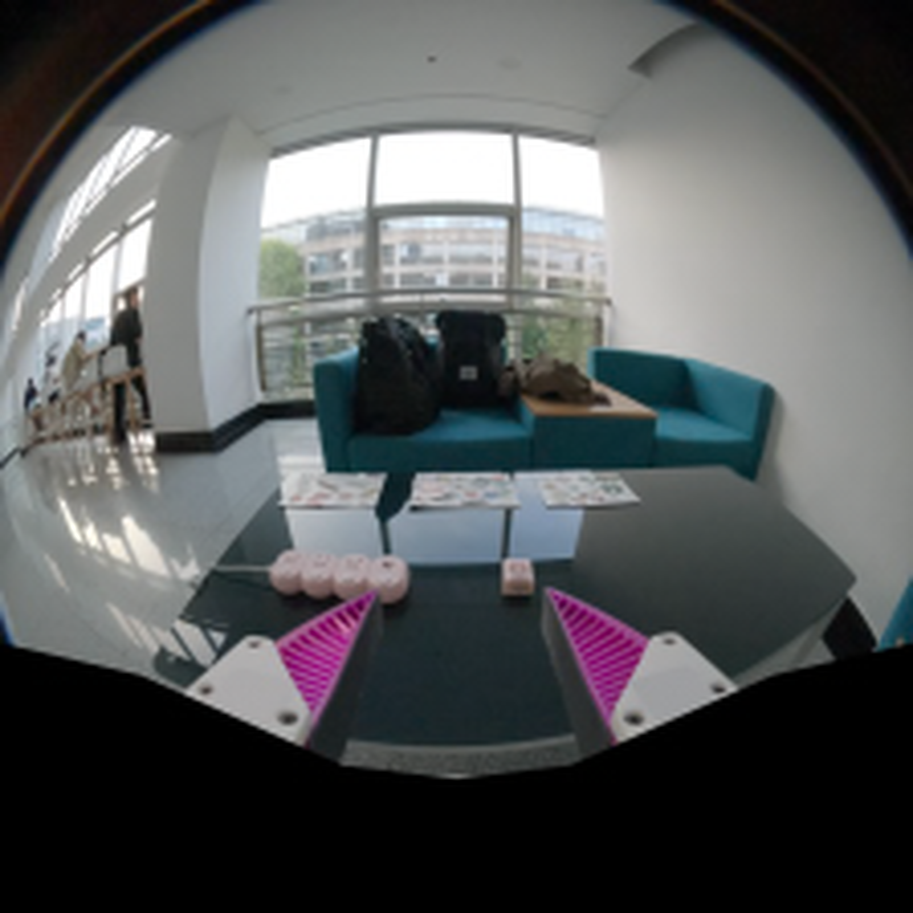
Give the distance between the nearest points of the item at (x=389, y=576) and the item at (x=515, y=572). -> Approx. 12 cm
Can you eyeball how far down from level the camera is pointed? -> Approx. 23 deg
